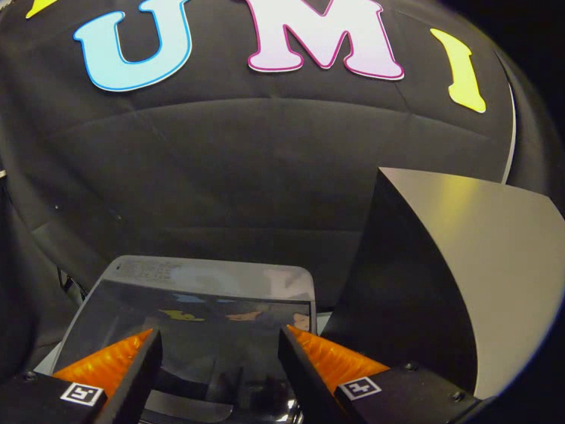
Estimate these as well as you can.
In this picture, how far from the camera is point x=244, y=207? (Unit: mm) Somewhere near 619 mm.
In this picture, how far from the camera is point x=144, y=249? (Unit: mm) Somewhere near 700 mm.
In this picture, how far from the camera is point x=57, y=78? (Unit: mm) Somewhere near 346 mm.
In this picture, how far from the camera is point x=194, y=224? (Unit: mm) Somewhere near 645 mm.
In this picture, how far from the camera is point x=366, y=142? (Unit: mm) Somewhere near 524 mm.
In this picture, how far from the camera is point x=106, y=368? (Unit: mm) Somewhere near 68 mm.
